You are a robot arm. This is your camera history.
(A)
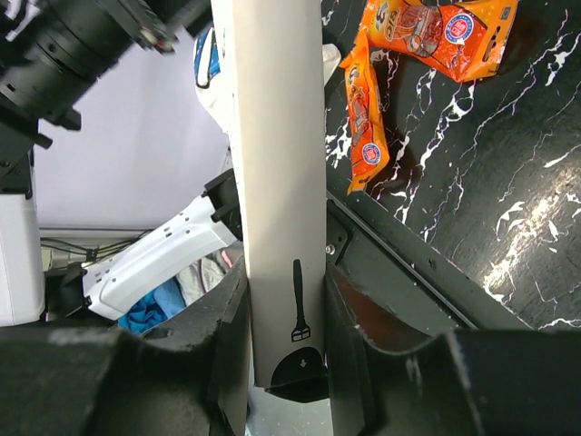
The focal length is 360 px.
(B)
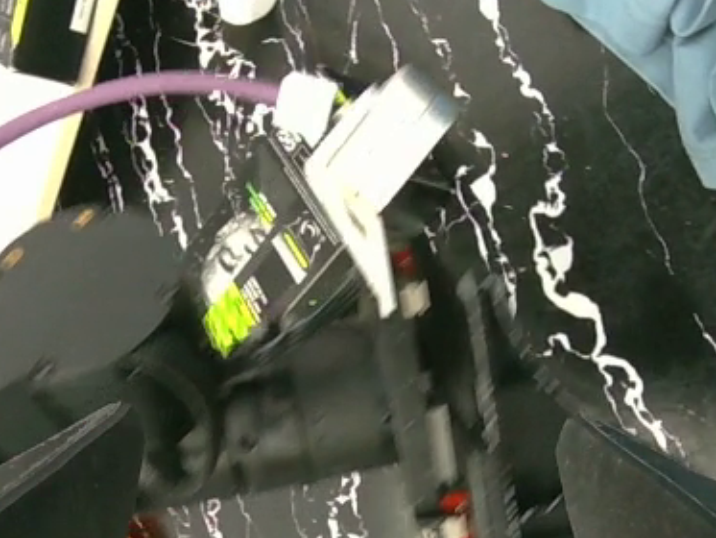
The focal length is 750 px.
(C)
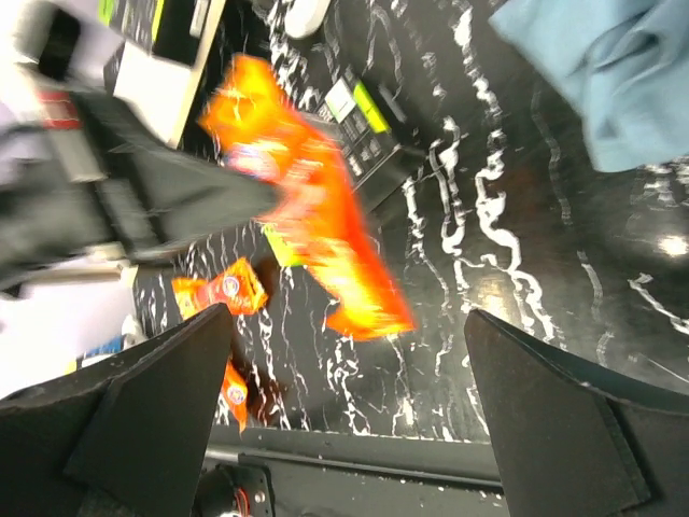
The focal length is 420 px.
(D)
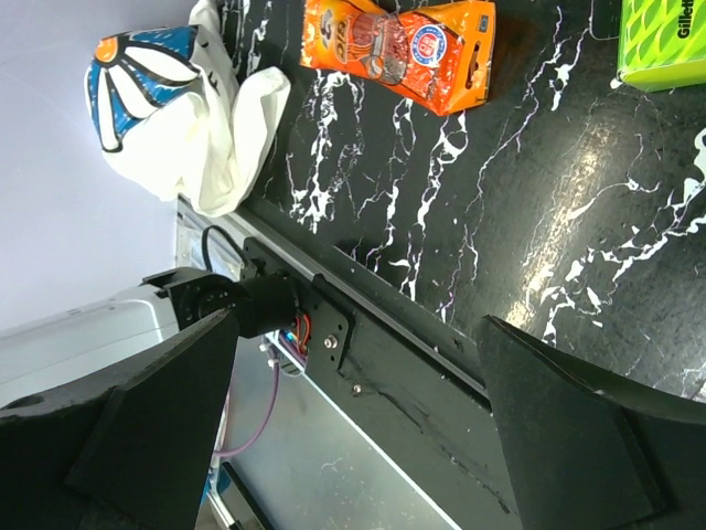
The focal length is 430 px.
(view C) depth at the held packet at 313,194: 9.1 inches.
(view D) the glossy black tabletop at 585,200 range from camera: 10.4 inches.
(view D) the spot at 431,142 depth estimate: 13.2 inches.
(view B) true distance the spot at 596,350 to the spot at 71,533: 12.8 inches.
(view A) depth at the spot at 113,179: 26.8 inches.
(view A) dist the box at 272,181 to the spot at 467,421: 3.7 inches.
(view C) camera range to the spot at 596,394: 2.9 inches.
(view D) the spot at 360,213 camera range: 15.9 inches.
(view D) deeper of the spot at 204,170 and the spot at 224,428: The spot at 224,428.
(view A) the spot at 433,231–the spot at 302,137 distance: 11.7 inches.
